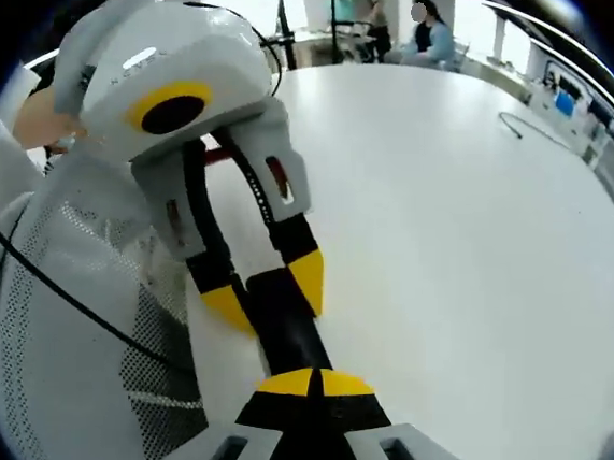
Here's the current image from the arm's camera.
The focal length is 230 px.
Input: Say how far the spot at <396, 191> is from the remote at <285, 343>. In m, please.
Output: 0.174
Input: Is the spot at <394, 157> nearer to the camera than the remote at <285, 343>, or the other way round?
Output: remote at <285, 343>
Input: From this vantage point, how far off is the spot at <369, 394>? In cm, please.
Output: 6.8
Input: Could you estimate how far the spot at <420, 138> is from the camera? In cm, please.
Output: 27.5
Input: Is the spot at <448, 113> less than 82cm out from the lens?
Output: Yes
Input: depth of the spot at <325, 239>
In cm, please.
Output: 19.0
